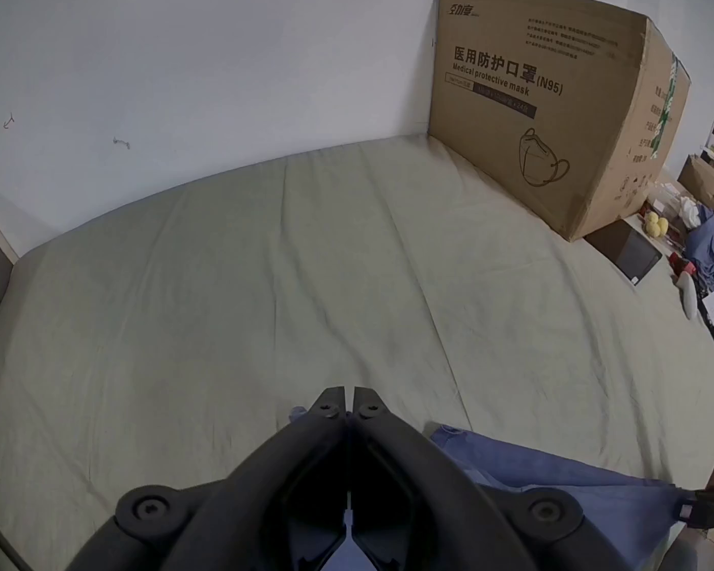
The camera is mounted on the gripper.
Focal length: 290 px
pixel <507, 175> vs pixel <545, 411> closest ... pixel <545, 411>
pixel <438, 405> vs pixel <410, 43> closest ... pixel <438, 405>
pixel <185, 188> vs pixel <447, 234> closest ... pixel <447, 234>
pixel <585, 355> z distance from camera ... 340 millimeters
